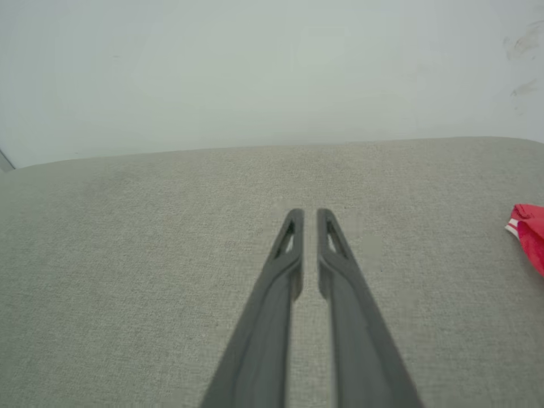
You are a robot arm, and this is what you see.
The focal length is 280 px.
ok so the point at (254, 21) and the point at (93, 233), which one is further away from the camera in this shot
the point at (254, 21)
Depth estimate for the point at (300, 89), please. Answer in cm.
It's 58.7cm away.
Tell me if the point at (256, 97) is beyond 40cm from the camera. Write 1 for yes and 0 for no.
1
So how much further back is the point at (312, 170) than the point at (309, 313), then? Answer in cm.
It's 16.6cm farther away.
At what distance from the camera does the point at (109, 177) appear? Answer in cm.
Its depth is about 49.5cm.
How far is the point at (254, 21) from the point at (93, 233)? Answer in cm.
It comes to 46.0cm.
